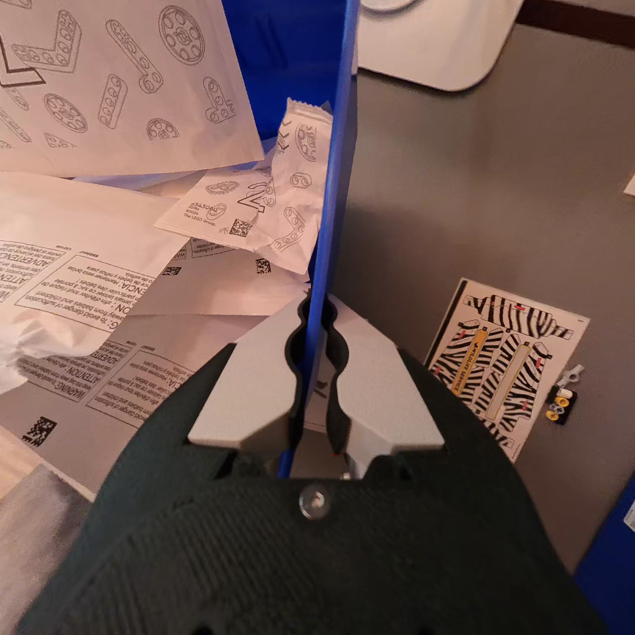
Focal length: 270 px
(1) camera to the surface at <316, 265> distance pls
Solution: approximately 0.11 meters
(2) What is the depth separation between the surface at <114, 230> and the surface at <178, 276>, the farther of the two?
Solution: approximately 0.03 meters
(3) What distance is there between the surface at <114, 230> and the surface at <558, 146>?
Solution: approximately 0.33 meters
